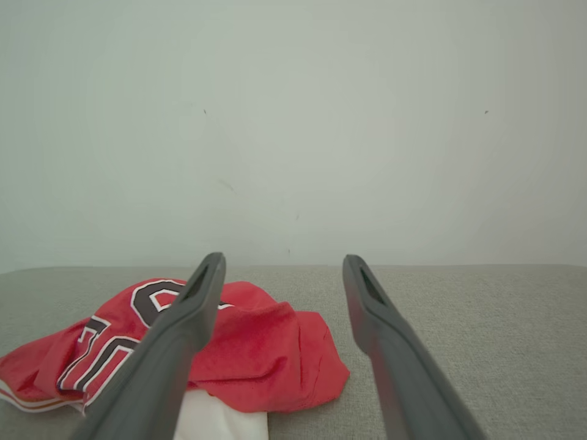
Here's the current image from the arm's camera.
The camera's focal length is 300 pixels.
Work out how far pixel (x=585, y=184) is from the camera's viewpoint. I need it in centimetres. 57.2 cm.
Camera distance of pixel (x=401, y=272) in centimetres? 40.9 cm.
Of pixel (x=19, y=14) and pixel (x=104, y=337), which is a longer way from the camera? Pixel (x=19, y=14).
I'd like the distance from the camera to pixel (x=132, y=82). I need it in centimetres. 61.8 cm.
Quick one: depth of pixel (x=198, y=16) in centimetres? 55.8 cm.
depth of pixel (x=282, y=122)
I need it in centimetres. 60.9 cm.
